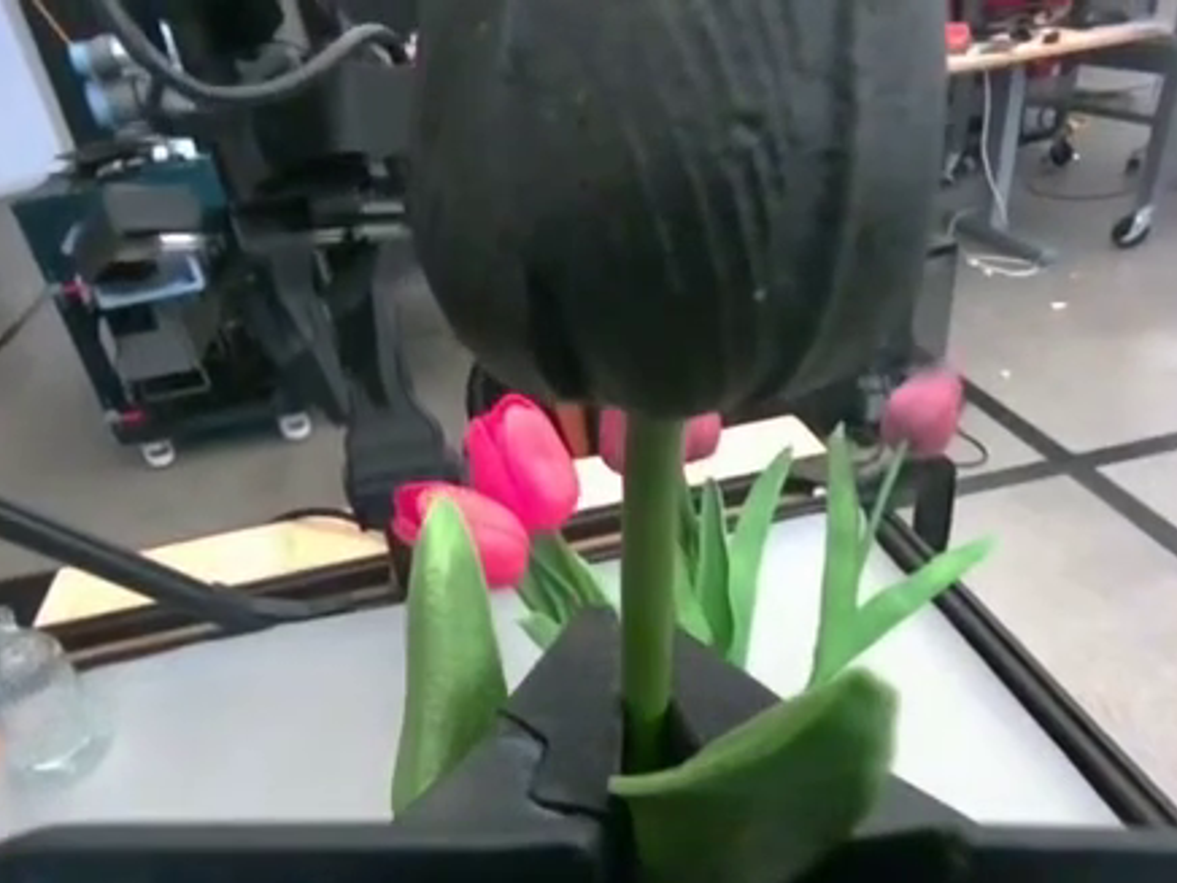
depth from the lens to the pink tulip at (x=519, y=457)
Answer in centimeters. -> Around 28.6 cm.
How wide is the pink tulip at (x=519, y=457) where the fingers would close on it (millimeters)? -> Around 44 mm.
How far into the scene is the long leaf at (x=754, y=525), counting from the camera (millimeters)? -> Around 358 mm.
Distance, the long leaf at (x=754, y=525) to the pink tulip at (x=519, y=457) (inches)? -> Around 4.8 in.
